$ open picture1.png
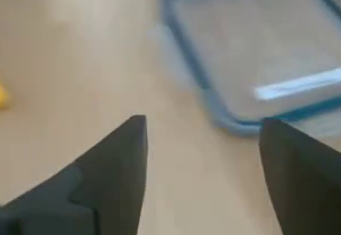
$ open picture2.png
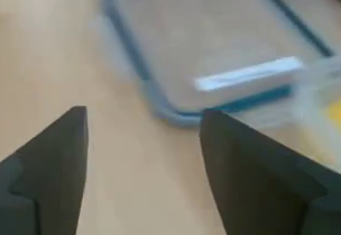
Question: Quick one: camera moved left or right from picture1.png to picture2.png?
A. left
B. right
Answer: B

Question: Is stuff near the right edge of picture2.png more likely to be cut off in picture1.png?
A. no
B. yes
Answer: B

